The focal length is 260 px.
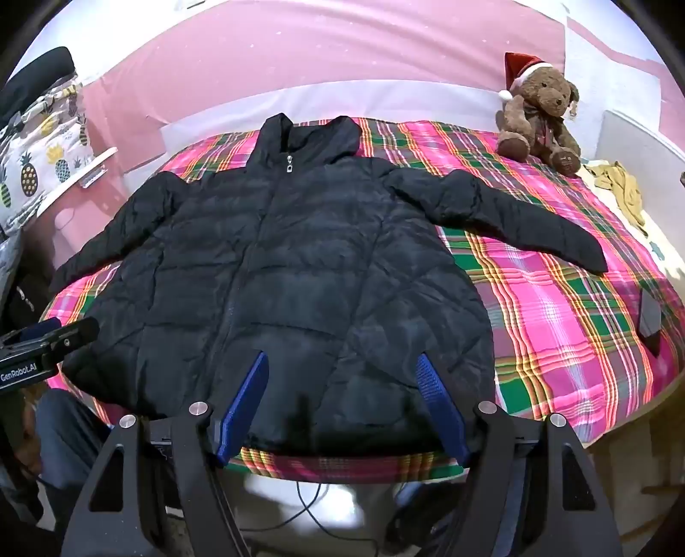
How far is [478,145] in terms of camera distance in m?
0.682

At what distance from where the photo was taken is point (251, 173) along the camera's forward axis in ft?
1.624

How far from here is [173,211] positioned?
0.404 metres

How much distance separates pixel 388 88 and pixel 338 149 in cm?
50.3

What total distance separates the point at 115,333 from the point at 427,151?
2.568 feet

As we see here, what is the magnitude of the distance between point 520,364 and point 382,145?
2.165ft

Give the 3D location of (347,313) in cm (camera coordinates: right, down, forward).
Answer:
(0.7, 2.4, 24.8)

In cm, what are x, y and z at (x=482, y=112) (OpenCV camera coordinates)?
(54.1, -67.0, 73.7)

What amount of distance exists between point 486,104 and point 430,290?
3.127ft

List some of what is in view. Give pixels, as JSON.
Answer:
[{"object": "yellow cloth", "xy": [621, 189]}, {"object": "Santa hat", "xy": [519, 68]}]

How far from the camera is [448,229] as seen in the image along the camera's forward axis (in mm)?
382

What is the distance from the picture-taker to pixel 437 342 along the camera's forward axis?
0.692 feet

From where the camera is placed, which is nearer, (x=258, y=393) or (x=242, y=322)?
(x=258, y=393)

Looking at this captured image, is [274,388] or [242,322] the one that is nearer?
[274,388]

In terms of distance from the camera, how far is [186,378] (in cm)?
19.0

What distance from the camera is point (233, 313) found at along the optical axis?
0.243 meters

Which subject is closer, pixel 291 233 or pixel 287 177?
pixel 291 233

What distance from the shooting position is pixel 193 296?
10.18 inches
